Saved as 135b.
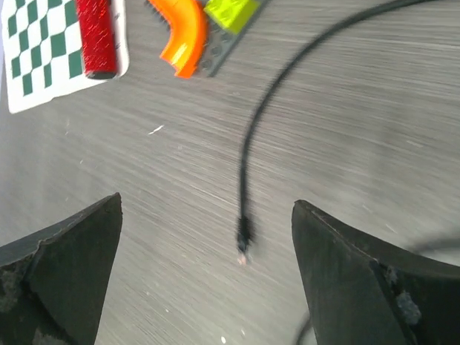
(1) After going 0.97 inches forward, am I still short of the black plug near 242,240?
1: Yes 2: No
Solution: 1: Yes
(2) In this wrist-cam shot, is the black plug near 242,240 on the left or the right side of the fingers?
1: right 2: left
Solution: 1: right
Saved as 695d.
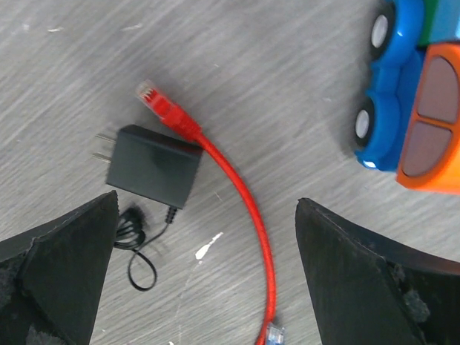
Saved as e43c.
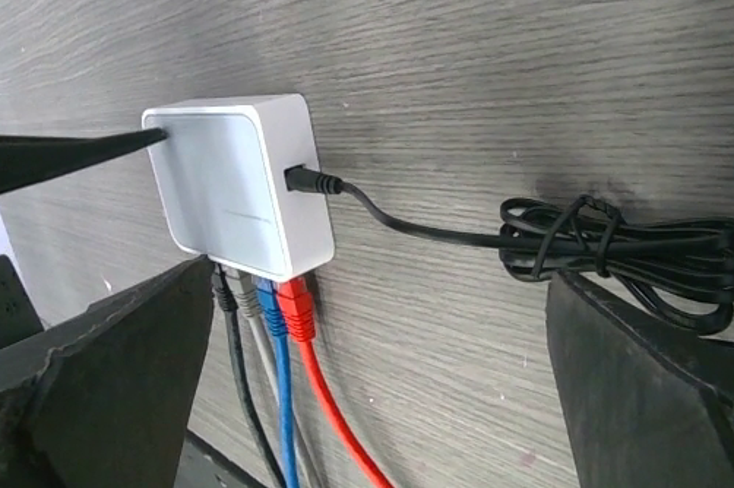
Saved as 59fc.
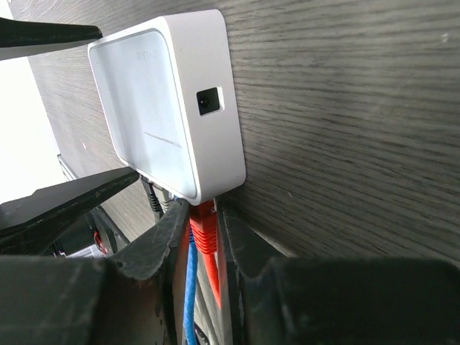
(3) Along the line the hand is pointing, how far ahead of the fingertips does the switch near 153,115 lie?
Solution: 0.6 inches
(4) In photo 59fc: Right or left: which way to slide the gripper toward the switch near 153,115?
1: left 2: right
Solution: 1: left
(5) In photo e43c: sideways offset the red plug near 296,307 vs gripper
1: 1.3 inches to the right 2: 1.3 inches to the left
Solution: 2: 1.3 inches to the left
